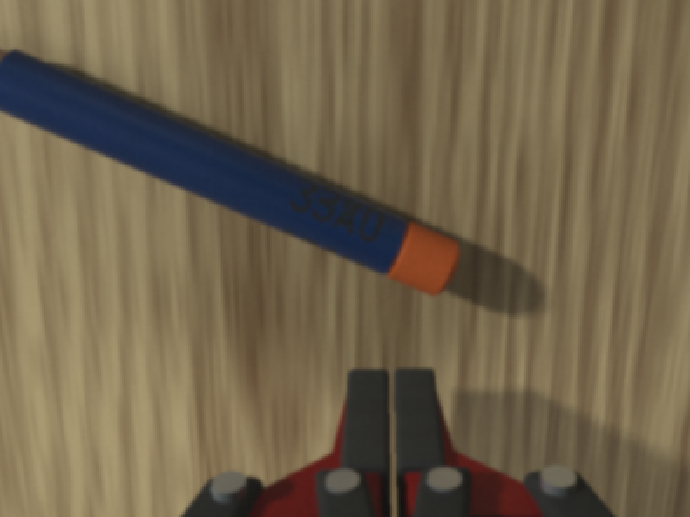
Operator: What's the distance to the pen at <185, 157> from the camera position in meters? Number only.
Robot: 0.123
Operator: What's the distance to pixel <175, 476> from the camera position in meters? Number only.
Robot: 0.157
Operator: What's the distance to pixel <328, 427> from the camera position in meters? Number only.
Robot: 0.151
